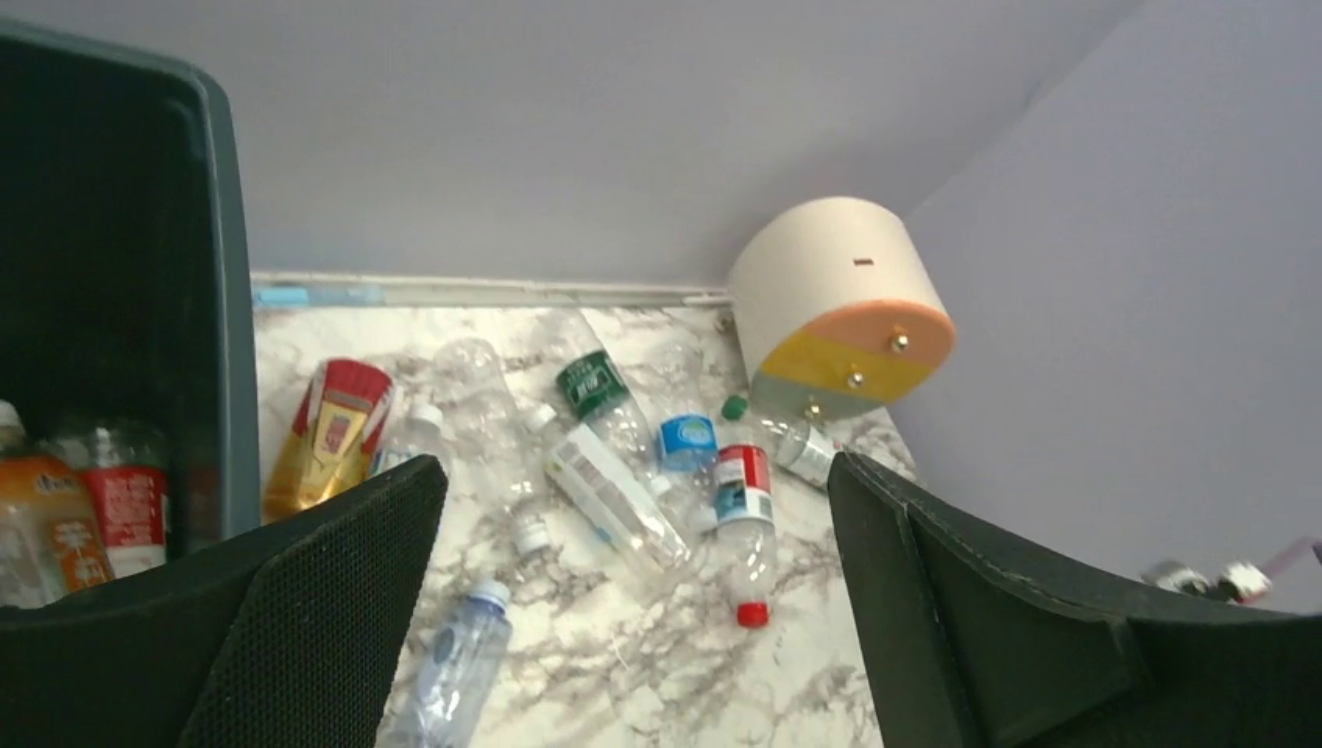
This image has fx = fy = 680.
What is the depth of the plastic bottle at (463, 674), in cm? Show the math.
Actual size ≈ 5.6 cm
Opposite edges: (426, 656), (489, 687)
Apparent size = √((489 − 426)² + (687 − 656)²) = 70 px
Depth = focal length × actual size / apparent size = 680 × 5.6 / 70 = 54.4 cm
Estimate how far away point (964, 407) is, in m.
0.99
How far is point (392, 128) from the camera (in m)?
0.56
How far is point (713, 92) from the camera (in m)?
0.66
